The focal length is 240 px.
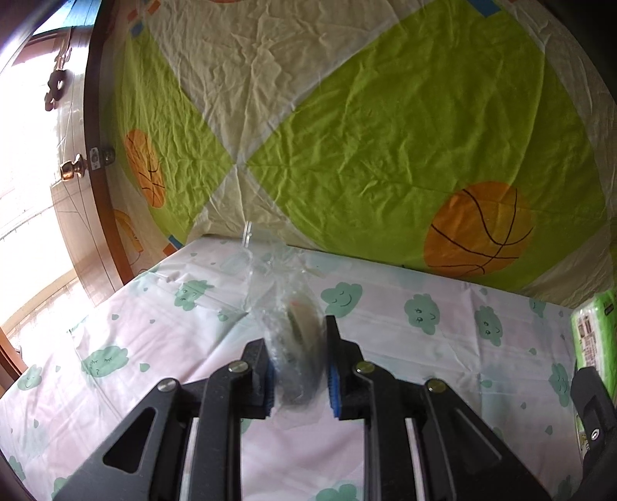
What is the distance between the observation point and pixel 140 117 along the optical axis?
296 mm

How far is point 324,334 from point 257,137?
0.252 meters

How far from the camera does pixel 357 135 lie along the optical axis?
0.709 feet

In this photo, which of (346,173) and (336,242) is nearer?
(346,173)

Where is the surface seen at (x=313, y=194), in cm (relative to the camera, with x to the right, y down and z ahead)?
(1.5, -8.3, 27.5)

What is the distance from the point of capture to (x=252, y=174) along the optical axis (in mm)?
289

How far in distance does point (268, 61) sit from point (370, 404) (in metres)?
0.315

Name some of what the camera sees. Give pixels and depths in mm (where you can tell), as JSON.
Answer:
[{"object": "clear plastic bag", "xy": [285, 297]}, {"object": "cloud-print sheet", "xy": [154, 308], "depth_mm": 248}, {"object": "brass knob", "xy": [73, 170]}]

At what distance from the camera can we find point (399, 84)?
16.8 cm

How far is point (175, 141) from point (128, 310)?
263 mm

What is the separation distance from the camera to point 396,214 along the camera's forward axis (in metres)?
0.248

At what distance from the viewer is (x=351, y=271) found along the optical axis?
1.018 feet

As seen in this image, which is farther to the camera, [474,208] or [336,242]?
[336,242]

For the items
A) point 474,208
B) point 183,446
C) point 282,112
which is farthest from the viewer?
point 282,112

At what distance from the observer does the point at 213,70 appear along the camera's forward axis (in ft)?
0.723

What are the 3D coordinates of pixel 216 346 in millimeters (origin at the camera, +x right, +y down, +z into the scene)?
(-80, 79, 204)

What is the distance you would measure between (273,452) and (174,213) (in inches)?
16.30

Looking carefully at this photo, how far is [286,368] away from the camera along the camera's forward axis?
0.083 metres
